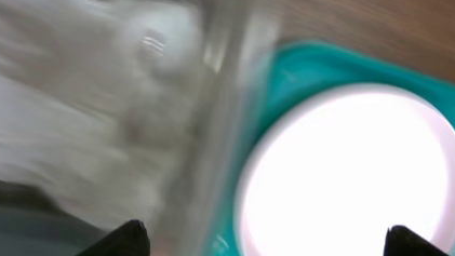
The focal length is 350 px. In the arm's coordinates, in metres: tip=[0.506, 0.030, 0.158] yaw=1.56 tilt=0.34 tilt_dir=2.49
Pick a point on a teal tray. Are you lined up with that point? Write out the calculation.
Teal tray: at (316, 66)
Going straight down, the gripper lands at: (220, 123)
Gap right in the image ≈ 0.069 m
Gap up in the image ≈ 0.039 m
Image right, in the arm's axes = (cos(yaw), sin(yaw)) = (cos(1.56), sin(1.56)) = (0.011, 1.000)
Image up, in the arm's axes = (-sin(yaw), cos(yaw)) = (-1.000, 0.011)
Move = gap right × image right + gap up × image up = 0.069 × (0.011, 1.000) + 0.039 × (-1.000, 0.011) = (-0.038, 0.069) m
Goal = tip + move = (0.506, 0.030) + (-0.038, 0.069) = (0.468, 0.099) m
Distance to move = √((-0.038)² + 0.069²) = 0.079 m
Lined up (within 0.02 m)? 0.079 ≥ 0.02, so no
